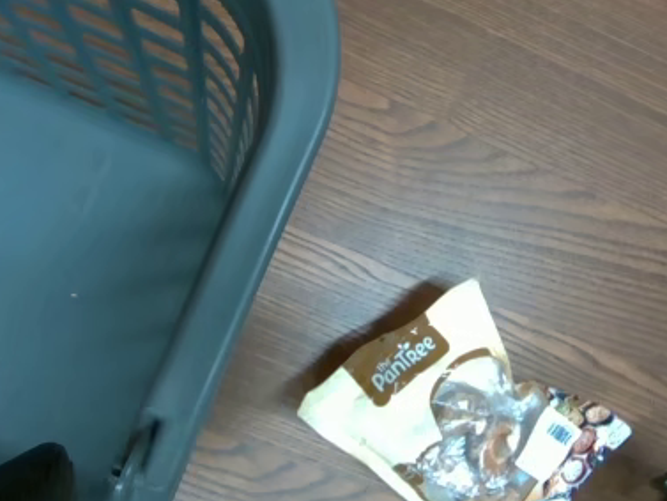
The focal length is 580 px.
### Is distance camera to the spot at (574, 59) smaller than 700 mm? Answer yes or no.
yes

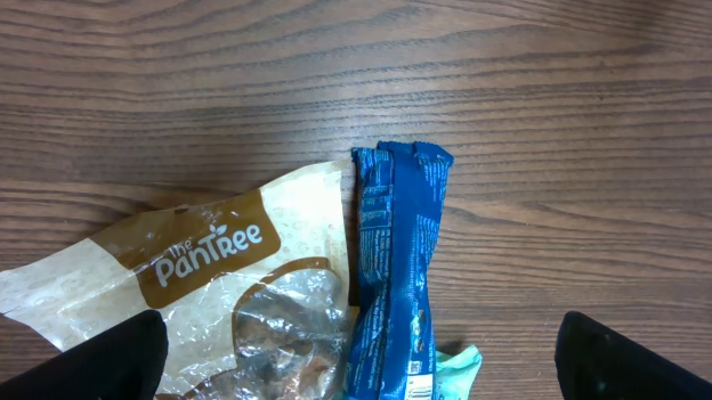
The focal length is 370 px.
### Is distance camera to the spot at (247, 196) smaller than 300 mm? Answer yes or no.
yes

